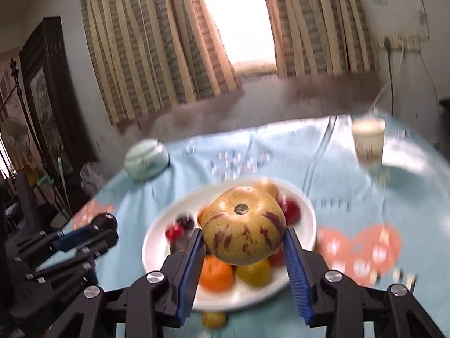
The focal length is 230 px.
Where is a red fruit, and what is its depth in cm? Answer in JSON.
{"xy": [290, 208], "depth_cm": 31.3}
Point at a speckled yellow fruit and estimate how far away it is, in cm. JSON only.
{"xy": [212, 320], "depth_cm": 20.5}
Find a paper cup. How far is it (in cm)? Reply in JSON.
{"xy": [367, 129], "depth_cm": 35.7}
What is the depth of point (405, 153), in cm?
37.8
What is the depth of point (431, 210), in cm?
24.6
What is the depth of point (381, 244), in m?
0.246
